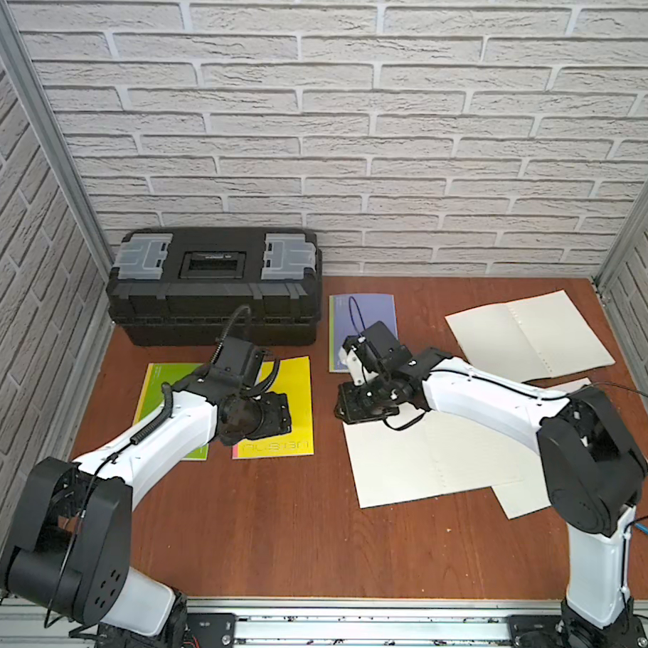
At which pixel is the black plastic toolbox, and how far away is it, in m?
(175, 286), 0.971 m
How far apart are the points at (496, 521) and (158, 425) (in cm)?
60.9
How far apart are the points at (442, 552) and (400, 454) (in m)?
0.180
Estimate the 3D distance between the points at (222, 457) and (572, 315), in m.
0.820
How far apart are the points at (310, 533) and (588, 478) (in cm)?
49.5
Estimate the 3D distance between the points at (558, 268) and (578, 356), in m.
0.272
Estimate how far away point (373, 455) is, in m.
0.947
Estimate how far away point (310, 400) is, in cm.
101.1
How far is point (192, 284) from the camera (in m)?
0.974
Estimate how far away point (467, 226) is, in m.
1.165
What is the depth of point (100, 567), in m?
0.432
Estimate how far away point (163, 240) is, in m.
1.049
